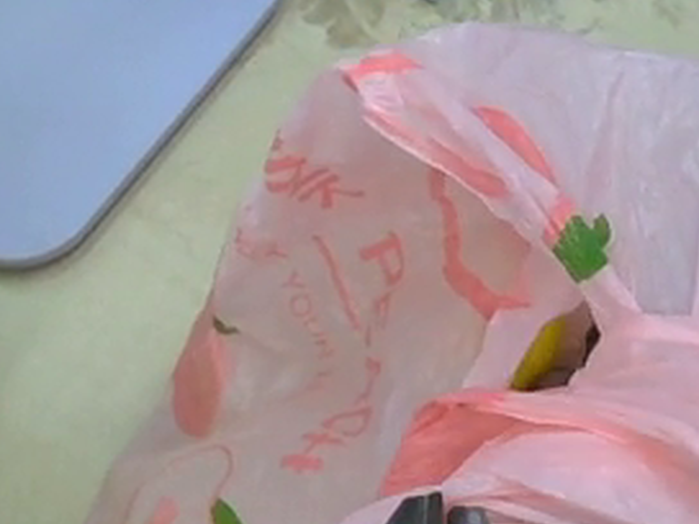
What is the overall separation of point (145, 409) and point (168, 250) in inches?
3.08

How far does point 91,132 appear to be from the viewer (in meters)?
0.507

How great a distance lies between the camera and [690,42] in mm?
526

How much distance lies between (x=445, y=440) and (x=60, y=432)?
11.99 inches

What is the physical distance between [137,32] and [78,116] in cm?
5.7

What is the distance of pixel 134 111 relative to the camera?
51.2 centimetres

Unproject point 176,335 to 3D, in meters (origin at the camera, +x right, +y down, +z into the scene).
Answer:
(-0.075, 0.033, 0.454)

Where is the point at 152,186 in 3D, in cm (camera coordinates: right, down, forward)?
(-9.0, -3.4, 49.4)

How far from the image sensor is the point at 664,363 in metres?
0.160

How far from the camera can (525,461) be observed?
14.8 centimetres

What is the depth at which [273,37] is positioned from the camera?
0.537m

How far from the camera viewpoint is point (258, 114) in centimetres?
51.3

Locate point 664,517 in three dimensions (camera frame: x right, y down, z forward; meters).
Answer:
(0.046, 0.037, 0.139)

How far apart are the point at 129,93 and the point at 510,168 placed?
35.1 centimetres

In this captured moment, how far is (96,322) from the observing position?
460 millimetres

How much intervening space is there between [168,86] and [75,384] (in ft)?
0.520

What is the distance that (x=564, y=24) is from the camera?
0.535 m
